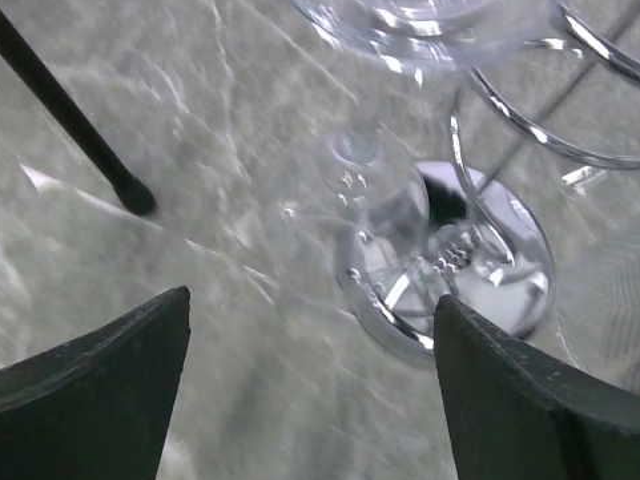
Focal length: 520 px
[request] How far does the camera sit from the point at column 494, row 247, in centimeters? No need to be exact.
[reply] 34 cm.
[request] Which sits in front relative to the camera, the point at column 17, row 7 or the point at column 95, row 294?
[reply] The point at column 95, row 294.
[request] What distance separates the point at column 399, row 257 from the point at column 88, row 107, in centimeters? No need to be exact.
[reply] 24 cm.
